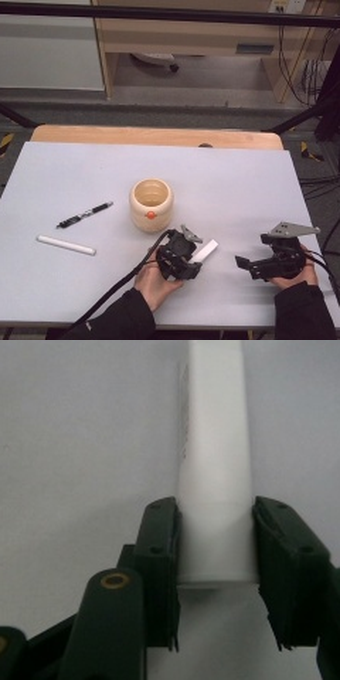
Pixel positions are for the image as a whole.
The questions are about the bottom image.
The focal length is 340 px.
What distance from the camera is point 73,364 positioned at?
128 millimetres

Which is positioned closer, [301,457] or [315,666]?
[315,666]

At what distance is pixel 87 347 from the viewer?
0.131 m

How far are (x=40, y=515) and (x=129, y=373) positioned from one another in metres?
0.063

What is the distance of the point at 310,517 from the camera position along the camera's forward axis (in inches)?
4.75

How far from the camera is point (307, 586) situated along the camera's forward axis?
0.223 ft

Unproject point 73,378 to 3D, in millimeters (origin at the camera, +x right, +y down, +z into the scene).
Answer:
(-36, -49, 127)

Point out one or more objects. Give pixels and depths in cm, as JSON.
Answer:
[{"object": "white bar", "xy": [213, 452], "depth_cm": 8.8}]

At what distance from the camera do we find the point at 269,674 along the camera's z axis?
0.105 m

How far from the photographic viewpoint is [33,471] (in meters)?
0.115

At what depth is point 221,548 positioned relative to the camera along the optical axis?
79mm

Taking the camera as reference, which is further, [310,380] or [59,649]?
[310,380]

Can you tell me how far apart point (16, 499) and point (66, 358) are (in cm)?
5.8

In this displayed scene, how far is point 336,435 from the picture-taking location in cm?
13.1

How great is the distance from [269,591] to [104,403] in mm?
88

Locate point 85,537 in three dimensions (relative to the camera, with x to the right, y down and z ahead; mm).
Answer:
(-27, 9, 111)

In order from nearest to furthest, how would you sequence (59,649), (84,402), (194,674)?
(59,649)
(194,674)
(84,402)

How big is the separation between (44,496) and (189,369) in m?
0.061
